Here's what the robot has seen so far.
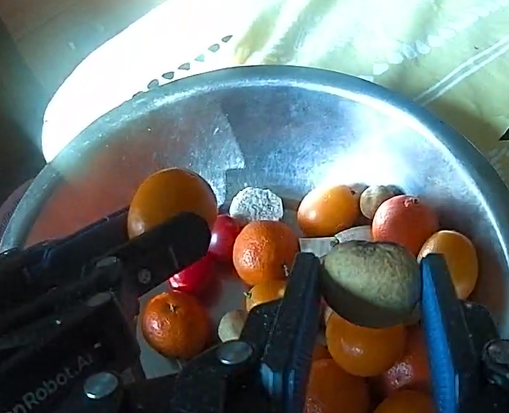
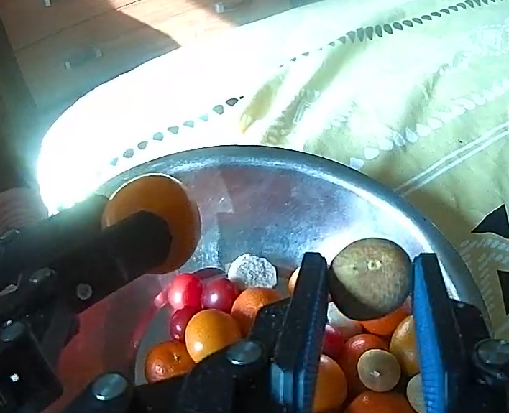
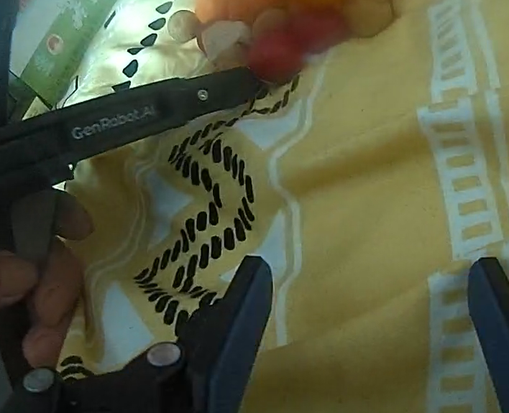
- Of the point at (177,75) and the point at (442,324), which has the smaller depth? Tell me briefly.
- The nearer one is the point at (442,324).
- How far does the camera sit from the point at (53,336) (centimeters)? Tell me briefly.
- Around 17.6 centimetres.
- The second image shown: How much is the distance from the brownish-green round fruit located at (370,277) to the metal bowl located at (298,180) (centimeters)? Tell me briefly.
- Best guess: 21.4 centimetres.
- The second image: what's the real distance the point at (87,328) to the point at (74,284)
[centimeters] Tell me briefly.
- ~18.7 centimetres
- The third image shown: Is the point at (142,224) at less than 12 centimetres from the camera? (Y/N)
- N
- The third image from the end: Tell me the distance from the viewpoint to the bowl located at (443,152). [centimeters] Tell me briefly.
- Maybe 23.4 centimetres.
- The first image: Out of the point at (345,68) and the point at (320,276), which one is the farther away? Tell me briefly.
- The point at (345,68) sits farther back.
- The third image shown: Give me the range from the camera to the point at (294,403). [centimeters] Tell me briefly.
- That's 12.6 centimetres.
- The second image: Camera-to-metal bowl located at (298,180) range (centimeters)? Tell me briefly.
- That's 32.2 centimetres.
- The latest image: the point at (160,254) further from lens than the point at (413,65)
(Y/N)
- Y
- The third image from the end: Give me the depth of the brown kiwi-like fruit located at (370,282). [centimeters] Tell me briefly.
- Around 11.0 centimetres.
